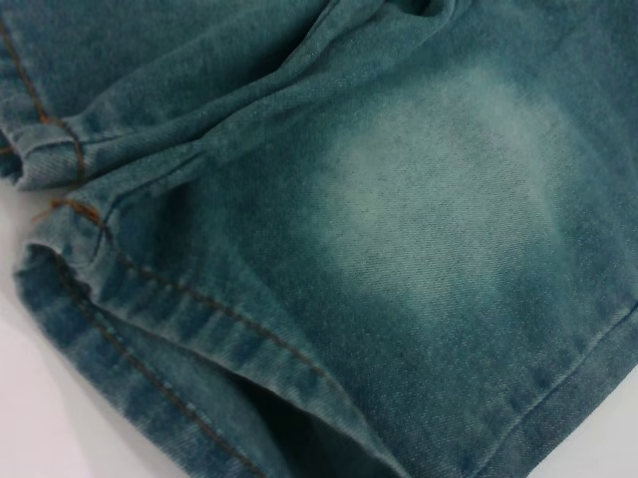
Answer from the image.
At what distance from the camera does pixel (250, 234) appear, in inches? approximately 8.5 in
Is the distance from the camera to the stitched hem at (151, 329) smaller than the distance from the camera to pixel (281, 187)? yes
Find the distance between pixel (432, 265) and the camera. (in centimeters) approximately 24.9 cm
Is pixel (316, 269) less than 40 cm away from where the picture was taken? yes
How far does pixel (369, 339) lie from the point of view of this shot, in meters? approximately 0.223 m
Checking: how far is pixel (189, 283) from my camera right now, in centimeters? approximately 20.0 cm
